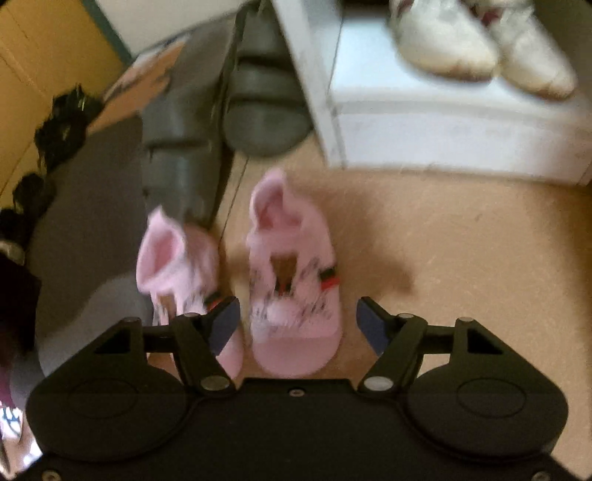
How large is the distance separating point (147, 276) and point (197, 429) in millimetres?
181

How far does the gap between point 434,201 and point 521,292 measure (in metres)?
0.109

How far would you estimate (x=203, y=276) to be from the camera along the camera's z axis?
0.662ft

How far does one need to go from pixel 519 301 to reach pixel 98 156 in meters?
0.688

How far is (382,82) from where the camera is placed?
174mm

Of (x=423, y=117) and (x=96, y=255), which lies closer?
(x=423, y=117)

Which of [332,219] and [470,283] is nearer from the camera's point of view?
[470,283]

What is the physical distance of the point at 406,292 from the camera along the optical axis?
0.191 metres

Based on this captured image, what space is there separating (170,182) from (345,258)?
0.175 m

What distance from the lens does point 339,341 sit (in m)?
0.188

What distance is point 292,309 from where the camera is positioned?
0.637ft

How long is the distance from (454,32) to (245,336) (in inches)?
11.48

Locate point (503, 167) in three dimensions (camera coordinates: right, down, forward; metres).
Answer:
(0.193, -0.072, 0.200)

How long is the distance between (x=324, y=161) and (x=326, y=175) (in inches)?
0.77

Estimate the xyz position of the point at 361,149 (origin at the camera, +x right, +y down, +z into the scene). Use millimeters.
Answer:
(54, -81, 225)

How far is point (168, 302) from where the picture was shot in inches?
7.45

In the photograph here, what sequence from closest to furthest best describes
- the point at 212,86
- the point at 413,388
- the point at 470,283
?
the point at 413,388, the point at 470,283, the point at 212,86

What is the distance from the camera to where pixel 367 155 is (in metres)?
0.230

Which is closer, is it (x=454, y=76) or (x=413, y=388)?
(x=413, y=388)

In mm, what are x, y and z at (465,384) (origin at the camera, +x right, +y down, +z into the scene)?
(40, 34, 51)

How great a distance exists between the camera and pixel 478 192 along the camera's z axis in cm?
20.9

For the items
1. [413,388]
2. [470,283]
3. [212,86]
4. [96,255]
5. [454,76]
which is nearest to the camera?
[413,388]

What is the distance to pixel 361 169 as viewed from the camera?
25.3 cm
